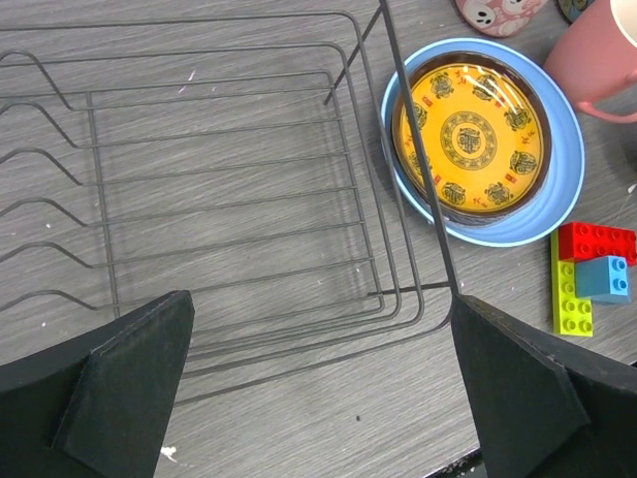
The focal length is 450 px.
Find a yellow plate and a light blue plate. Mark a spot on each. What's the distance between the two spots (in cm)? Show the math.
Yellow plate: pixel (481, 118), depth ≈ 40.5 cm
Light blue plate: pixel (539, 217), depth ≈ 39.9 cm
Difference in the image plane ≈ 10.4 cm
Depth difference = 40.5 − 39.9 = 0.6 cm
Distance = √(difference in the image plane² + depth difference²) = √(10.4² + 0.6²) = 10.4 cm
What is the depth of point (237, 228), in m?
0.359
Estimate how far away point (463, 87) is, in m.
0.404
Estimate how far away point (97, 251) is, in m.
0.333
